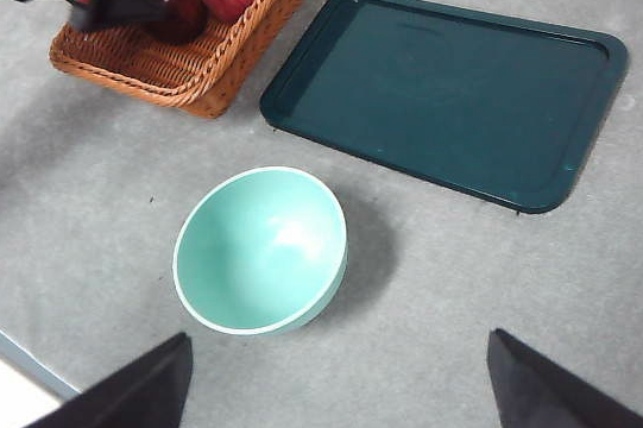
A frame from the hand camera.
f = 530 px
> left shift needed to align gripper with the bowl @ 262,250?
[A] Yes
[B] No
[A] Yes
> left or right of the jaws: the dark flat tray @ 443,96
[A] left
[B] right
[B] right
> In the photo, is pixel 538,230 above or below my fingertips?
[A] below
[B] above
[B] above
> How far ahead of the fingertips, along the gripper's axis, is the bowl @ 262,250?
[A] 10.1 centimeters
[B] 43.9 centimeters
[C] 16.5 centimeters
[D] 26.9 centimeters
[D] 26.9 centimeters
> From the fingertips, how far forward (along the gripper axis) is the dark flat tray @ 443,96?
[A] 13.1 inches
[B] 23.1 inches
[A] 13.1 inches
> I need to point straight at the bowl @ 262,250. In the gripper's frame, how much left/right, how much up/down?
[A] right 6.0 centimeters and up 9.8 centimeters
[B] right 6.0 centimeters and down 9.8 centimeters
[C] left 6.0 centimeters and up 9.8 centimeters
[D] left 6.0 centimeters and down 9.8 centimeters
[D] left 6.0 centimeters and down 9.8 centimeters
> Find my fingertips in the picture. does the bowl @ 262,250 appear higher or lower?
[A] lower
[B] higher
[B] higher
